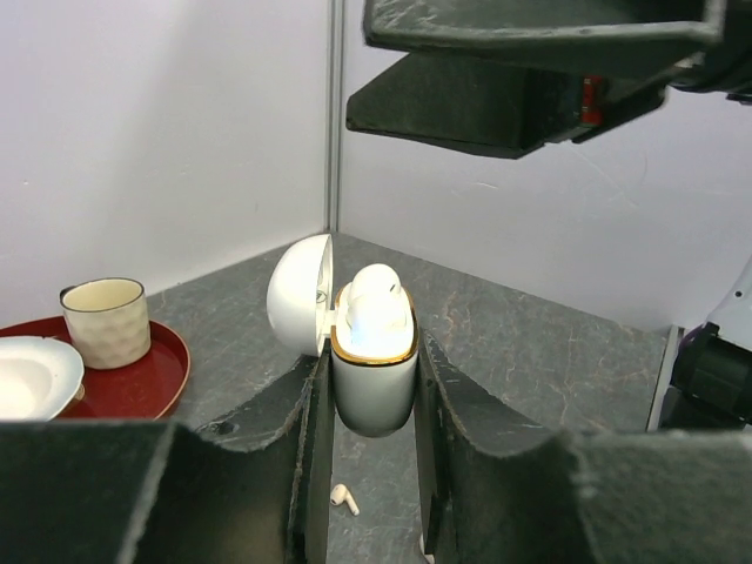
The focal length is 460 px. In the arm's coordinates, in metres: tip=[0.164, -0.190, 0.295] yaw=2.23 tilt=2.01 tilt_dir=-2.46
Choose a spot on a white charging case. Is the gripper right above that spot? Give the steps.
White charging case: at (374, 387)
Spot straight below the gripper: (377, 341)
Error right in the image ≈ -0.001 m
Error up in the image ≈ -0.034 m
Image right, in the arm's axes = (cos(yaw), sin(yaw)) = (cos(2.23), sin(2.23)) = (-0.612, 0.790)
Image up, in the arm's axes = (-sin(yaw), cos(yaw)) = (-0.790, -0.612)
Move = error right × image right + error up × image up = -0.001 × (-0.612, 0.790) + (-0.034) × (-0.790, -0.612) = (0.027, 0.020) m
Goal = tip + move = (0.164, -0.190) + (0.027, 0.020) = (0.191, -0.170) m
Length of the move = √(0.027² + 0.020²) = 0.034 m
Lined up (within 0.02 m)? 0.034 ≥ 0.02, so no
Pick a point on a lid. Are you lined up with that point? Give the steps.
Lid: at (299, 296)
Spot straight below the gripper: (377, 341)
Error right in the image ≈ -0.021 m
Error up in the image ≈ -0.019 m, after correcting for the viewing angle (in raw pixels, the point is above the landing spot)
Image right, in the arm's axes = (cos(yaw), sin(yaw)) = (cos(2.23), sin(2.23)) = (-0.612, 0.790)
Image up, in the arm's axes = (-sin(yaw), cos(yaw)) = (-0.790, -0.612)
Move = error right × image right + error up × image up = -0.021 × (-0.612, 0.790) + (-0.019) × (-0.790, -0.612) = (0.028, -0.005) m
Goal = tip + move = (0.164, -0.190) + (0.028, -0.005) = (0.192, -0.195) m
Length of the move = √(0.028² + (-0.005)²) = 0.028 m
Lined up (within 0.02 m)? 0.028 ≥ 0.02, so no
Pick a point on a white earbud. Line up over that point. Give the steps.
White earbud: at (341, 496)
Spot straight below the gripper: (377, 341)
Error right in the image ≈ -0.022 m
Error up in the image ≈ 0.170 m, after correcting for the viewing angle (in raw pixels, the point is below the landing spot)
Image right, in the arm's axes = (cos(yaw), sin(yaw)) = (cos(2.23), sin(2.23)) = (-0.612, 0.790)
Image up, in the arm's axes = (-sin(yaw), cos(yaw)) = (-0.790, -0.612)
Move = error right × image right + error up × image up = -0.022 × (-0.612, 0.790) + 0.170 × (-0.790, -0.612) = (-0.121, -0.121) m
Goal = tip + move = (0.164, -0.190) + (-0.121, -0.121) = (0.043, -0.311) m
Length of the move = √((-0.121)² + (-0.121)²) = 0.171 m
Lined up before the move (within 0.02 m)? 0.171 ≥ 0.02, so no
